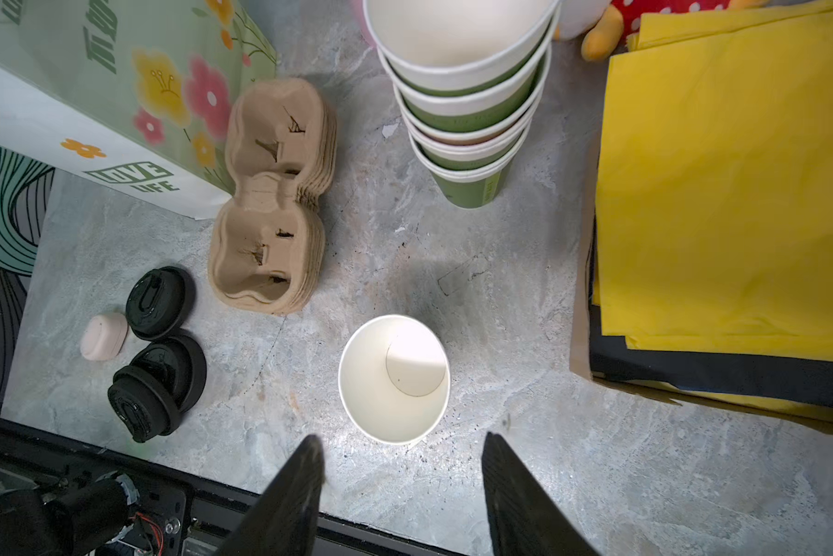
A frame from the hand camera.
Input: Relative to the hand, does the plush toy at 609,31 fall on the left or right?
Output: Right
Input: Relative to the hand, does the lid at 162,296 fall on the left or right?
Output: Left
Input: Relative to the hand, does the yellow paper at 714,193 fall on the left or right?
Output: Right
Input: From the camera's perspective on the wrist, up or down to point at the plush toy at 609,31?
Output: Up
